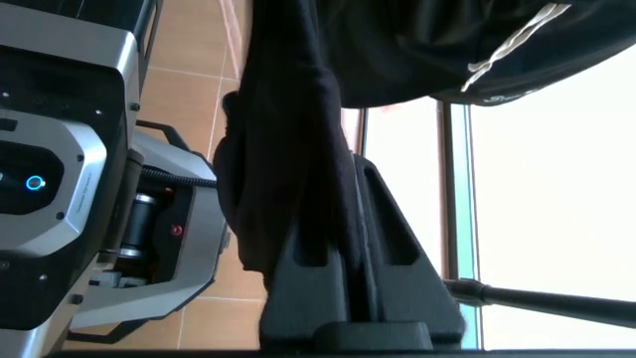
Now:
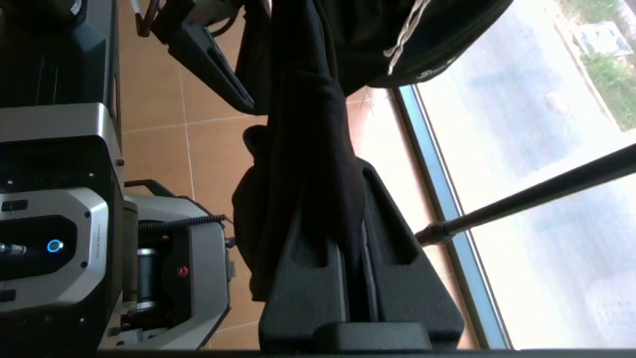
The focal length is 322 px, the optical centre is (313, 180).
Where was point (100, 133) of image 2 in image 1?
[120, 68]
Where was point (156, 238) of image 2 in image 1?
[158, 188]
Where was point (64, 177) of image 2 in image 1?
[66, 106]
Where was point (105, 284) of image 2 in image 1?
[79, 245]
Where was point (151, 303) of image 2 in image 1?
[136, 252]
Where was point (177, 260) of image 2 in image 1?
[174, 216]
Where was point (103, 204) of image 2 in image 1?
[102, 151]
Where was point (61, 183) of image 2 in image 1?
[61, 112]
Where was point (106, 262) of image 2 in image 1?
[87, 218]
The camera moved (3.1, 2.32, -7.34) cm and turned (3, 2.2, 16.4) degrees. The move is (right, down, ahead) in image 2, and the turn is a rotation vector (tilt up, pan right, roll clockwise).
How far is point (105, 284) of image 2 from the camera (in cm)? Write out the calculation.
Match in image 1: (79, 245)
Lens distortion: small
Corrected for the turn = (79, 245) rotated by (-3, -2.2, -16.4) degrees = (87, 333)
Disparity in y = 333 - 284 = 49 px
Pixels from centre = 333 - 180 = 153 px
Depth = (focal length * move down - pixels from centre * move ahead) / disparity = (322 * 2.32 - 153 * (-7.34)) / 49 = (747.04 - (-1123.02)) / 49 = 1870.06 / 49 = 38.2 cm
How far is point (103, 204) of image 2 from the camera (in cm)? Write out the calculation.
Match in image 1: (102, 151)
Lens distortion: small
Corrected for the turn = (102, 151) rotated by (-3, -2.2, -16.4) degrees = (86, 231)
Disparity in y = 231 - 204 = 27 px
Pixels from centre = 231 - 180 = 51 px
Depth = (focal length * move down - pixels from centre * move ahead) / disparity = (322 * 2.32 - 51 * (-7.34)) / 27 = (747.04 - (-374.34)) / 27 = 1121.38 / 27 = 41.5 cm
